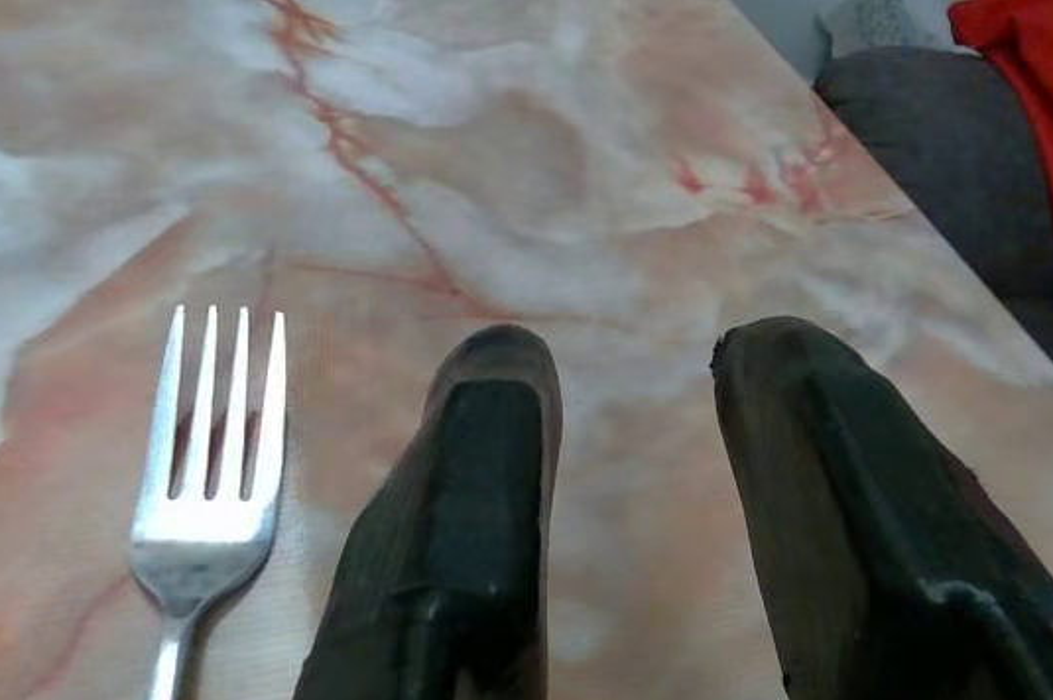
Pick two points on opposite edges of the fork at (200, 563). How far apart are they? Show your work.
Actual span: about 2.2 cm
Edges: (130, 551), (256, 574)
Span in the image = sqrt((256 - 130)^2 + (574 - 551)^2) = 128 px
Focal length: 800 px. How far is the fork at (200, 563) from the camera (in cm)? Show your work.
Distance = focal length * actual span / span in the image = 800 * 2.2 / 128 = 13.8 cm
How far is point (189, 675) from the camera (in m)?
0.122
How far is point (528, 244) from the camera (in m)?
0.211
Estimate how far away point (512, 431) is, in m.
0.073
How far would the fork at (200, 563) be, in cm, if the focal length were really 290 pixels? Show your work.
Distance = focal length * actual span / span in the image = 290 * 2.2 / 128 = 5.0 cm
